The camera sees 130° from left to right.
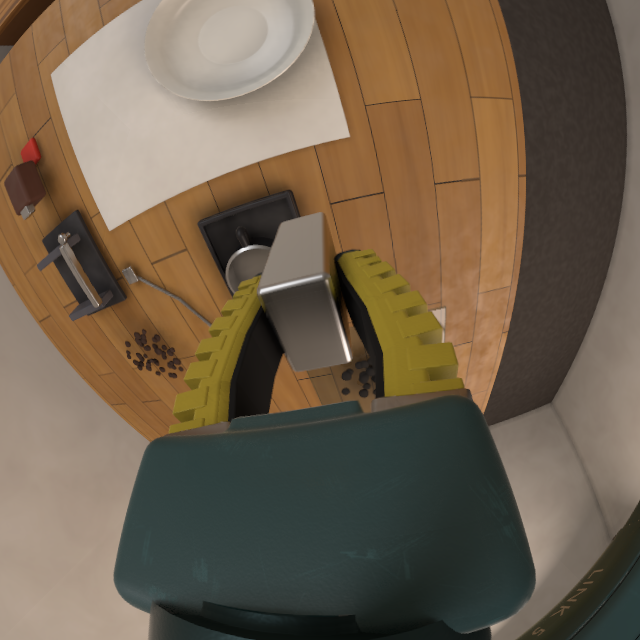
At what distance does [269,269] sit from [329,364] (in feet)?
0.155

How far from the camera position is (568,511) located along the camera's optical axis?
4.415 feet

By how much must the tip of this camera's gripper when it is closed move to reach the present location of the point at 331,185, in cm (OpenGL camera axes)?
(2.0, 17.4, -22.5)

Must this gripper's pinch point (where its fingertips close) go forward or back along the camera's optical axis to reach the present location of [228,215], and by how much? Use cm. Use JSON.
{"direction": "forward", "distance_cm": 22.3}

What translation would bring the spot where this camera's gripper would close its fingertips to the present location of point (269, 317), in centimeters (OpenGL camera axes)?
(-1.5, -1.4, 3.5)

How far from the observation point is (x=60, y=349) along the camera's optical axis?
1.811 feet

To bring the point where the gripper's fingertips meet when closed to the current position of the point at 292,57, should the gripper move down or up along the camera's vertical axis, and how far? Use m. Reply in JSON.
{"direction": "up", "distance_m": 0.285}

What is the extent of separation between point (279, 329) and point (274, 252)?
1.42 inches

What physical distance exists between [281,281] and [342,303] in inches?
1.41

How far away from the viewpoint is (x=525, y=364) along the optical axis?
5.801 feet

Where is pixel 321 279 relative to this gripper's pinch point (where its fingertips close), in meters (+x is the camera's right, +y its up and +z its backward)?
(0.004, -0.001, 0.045)

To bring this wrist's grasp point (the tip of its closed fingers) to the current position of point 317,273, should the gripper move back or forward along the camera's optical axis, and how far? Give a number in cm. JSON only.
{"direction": "back", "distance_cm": 4.5}

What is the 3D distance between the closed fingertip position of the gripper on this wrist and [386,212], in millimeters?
307

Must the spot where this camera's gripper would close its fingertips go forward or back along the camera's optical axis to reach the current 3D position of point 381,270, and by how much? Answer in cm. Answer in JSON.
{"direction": "back", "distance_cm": 3.2}

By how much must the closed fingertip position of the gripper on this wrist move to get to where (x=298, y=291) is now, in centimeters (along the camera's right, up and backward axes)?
(-0.4, -0.5, 4.2)

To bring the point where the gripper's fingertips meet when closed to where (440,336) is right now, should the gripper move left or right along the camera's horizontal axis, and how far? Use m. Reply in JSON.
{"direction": "right", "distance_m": 0.039}

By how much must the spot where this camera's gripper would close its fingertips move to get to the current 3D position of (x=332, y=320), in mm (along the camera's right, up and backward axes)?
(8, -15, 35)

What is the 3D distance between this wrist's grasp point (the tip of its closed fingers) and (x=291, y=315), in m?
0.039

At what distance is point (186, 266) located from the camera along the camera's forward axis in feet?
1.422

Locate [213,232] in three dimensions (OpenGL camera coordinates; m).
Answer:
(-0.157, 0.129, -0.382)
